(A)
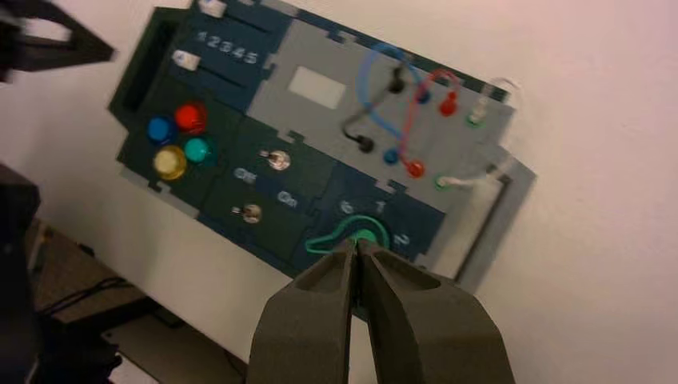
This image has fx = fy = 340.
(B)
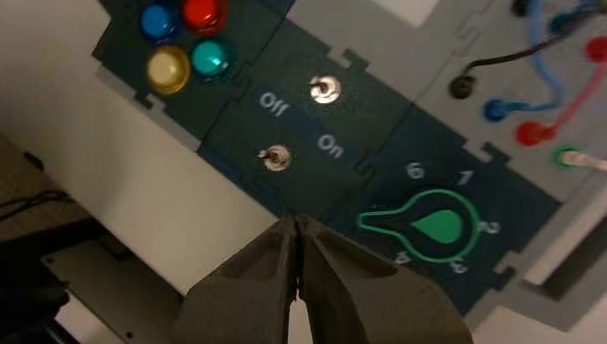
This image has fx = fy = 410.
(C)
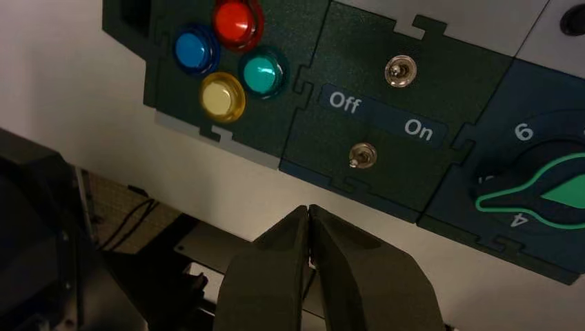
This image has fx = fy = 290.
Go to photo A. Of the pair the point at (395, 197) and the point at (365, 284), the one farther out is the point at (395, 197).
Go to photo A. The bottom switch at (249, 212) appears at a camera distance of 307 mm.
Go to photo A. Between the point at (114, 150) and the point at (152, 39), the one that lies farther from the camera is the point at (114, 150).
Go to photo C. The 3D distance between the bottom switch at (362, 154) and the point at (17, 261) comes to 267 mm.
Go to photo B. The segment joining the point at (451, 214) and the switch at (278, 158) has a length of 109 mm.
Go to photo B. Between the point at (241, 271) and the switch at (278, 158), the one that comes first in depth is the point at (241, 271).
